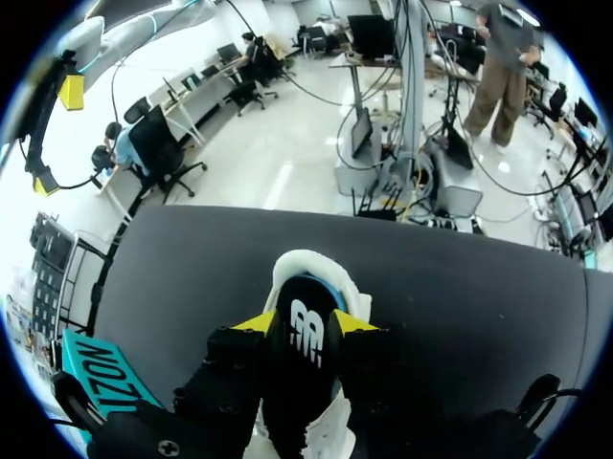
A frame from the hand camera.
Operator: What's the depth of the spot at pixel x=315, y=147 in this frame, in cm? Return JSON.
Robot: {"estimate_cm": 157.7}
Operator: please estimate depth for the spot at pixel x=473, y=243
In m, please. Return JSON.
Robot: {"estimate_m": 0.205}
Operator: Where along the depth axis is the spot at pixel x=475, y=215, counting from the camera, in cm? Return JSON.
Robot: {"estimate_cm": 85.8}
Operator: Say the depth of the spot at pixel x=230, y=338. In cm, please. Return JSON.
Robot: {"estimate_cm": 7.8}
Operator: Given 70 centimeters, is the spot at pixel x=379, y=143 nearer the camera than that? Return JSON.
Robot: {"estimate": false}
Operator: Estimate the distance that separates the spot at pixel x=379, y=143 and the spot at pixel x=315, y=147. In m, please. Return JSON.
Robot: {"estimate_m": 0.705}
